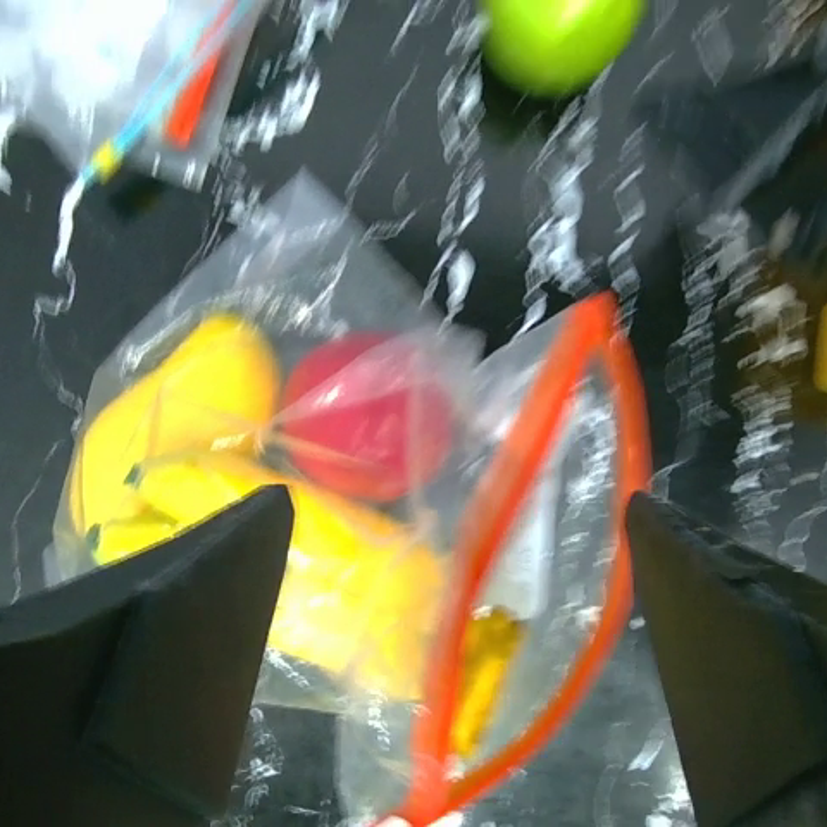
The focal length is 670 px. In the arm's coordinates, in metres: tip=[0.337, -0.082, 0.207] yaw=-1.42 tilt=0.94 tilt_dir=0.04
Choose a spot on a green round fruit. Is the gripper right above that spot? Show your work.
Green round fruit: pixel (547, 47)
Spot straight below the gripper: (411, 485)
Gap right in the image ≈ 0.062 m
Gap up in the image ≈ 0.207 m
Image right, in the arm's axes = (cos(yaw), sin(yaw)) = (cos(-1.42), sin(-1.42)) = (0.150, -0.989)
Image up, in the arm's axes = (-sin(yaw), cos(yaw)) = (0.989, 0.150)
Move = gap right · image right + gap up · image up = 0.062 · (0.150, -0.989) + 0.207 · (0.989, 0.150) = (0.214, -0.030) m
New position = tip + move = (0.337, -0.082) + (0.214, -0.030) = (0.551, -0.112) m
Distance to move = √(0.214² + (-0.030)²) = 0.216 m
Lined up (within 0.02 m)? 0.216 ≥ 0.02, so no
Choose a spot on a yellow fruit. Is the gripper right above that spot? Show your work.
Yellow fruit: pixel (211, 395)
Spot straight below the gripper: (411, 485)
Gap right in the image ≈ -0.084 m
Gap up in the image ≈ 0.037 m
Image right, in the arm's axes = (cos(yaw), sin(yaw)) = (cos(-1.42), sin(-1.42)) = (0.150, -0.989)
Image up, in the arm's axes = (-sin(yaw), cos(yaw)) = (0.989, 0.150)
Move = gap right · image right + gap up · image up = -0.084 · (0.150, -0.989) + 0.037 · (0.989, 0.150) = (0.024, 0.089) m
New position = tip + move = (0.337, -0.082) + (0.024, 0.089) = (0.361, 0.007) m
Distance to move = √(0.024² + 0.089²) = 0.092 m
Lined up (within 0.02 m)? 0.092 ≥ 0.02, so no
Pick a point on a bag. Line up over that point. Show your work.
Bag: pixel (73, 68)
Spot straight below the gripper: (411, 485)
Gap right in the image ≈ -0.162 m
Gap up in the image ≈ 0.198 m
Image right, in the arm's axes = (cos(yaw), sin(yaw)) = (cos(-1.42), sin(-1.42)) = (0.150, -0.989)
Image up, in the arm's axes = (-sin(yaw), cos(yaw)) = (0.989, 0.150)
Move = gap right · image right + gap up · image up = -0.162 · (0.150, -0.989) + 0.198 · (0.989, 0.150) = (0.172, 0.190) m
New position = tip + move = (0.337, -0.082) + (0.172, 0.190) = (0.509, 0.108) m
Distance to move = √(0.172² + 0.190²) = 0.256 m
Lined up already (within 0.02 m)? 0.256 ≥ 0.02, so no
